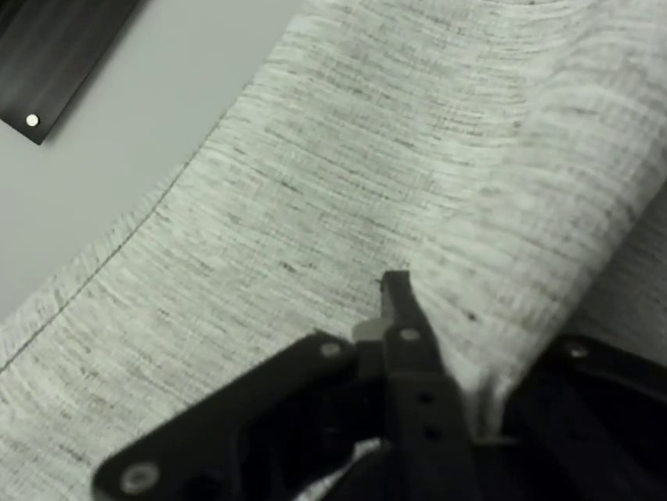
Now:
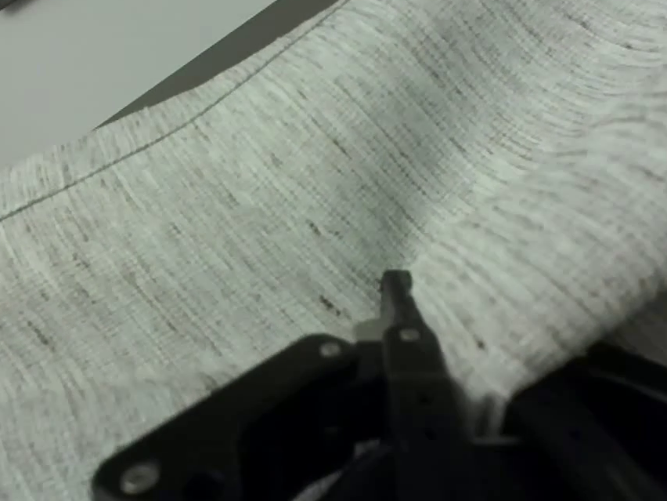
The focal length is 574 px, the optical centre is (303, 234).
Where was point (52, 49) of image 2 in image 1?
[103, 167]
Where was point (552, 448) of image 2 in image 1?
on the gripper
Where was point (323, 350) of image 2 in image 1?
on the gripper
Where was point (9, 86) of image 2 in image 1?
[76, 216]
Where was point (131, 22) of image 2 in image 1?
[168, 111]
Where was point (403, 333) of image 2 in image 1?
on the gripper
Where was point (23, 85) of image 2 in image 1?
[88, 211]
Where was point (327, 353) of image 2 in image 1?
on the gripper
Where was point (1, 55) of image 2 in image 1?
[59, 190]
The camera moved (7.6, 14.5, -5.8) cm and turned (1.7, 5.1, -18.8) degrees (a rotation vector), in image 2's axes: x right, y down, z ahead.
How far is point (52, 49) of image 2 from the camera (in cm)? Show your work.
Match in image 1: (103, 167)
Lens distortion: small
Without the rotation = (103, 167) rotated by (-1.7, -5.1, 18.8) degrees = (77, 111)
Shift in y = 111 - 49 = 62 px
Pixels from centre = 111 - 234 = -123 px
Depth = (focal length * move down - pixels from centre * move ahead) / shift = (574 * 14.5 - (-123) * (-5.8)) / 62 = (8323 - 713.4) / 62 = 7609.6 / 62 = 122.7 cm
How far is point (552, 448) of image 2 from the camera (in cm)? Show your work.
Match in image 1: it moves with the camera, so can't triangulate
Depth by eye ≈ 8.6 cm
